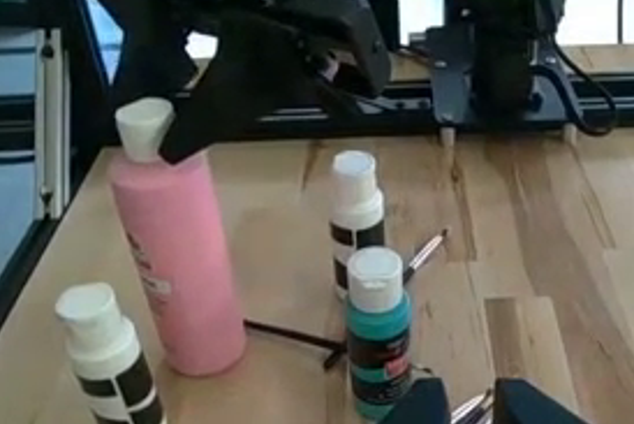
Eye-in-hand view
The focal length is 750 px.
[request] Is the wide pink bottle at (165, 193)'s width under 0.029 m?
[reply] No.
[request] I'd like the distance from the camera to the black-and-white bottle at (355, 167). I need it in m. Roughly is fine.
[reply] About 0.44 m.
